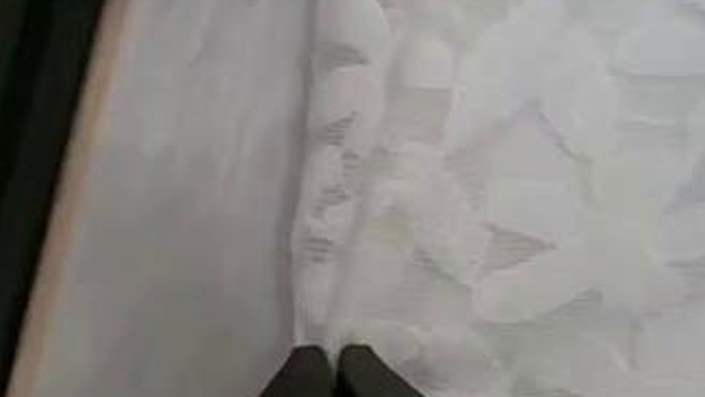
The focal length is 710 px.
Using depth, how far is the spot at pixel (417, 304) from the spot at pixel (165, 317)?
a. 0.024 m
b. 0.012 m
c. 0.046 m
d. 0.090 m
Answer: c. 0.046 m
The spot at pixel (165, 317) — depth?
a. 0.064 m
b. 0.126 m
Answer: b. 0.126 m
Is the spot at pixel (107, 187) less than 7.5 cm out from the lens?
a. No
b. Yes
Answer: a. No
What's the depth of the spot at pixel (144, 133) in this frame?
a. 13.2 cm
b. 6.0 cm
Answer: a. 13.2 cm
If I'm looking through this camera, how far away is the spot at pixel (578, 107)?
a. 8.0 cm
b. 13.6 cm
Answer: b. 13.6 cm
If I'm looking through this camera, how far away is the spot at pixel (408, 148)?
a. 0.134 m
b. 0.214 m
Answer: a. 0.134 m
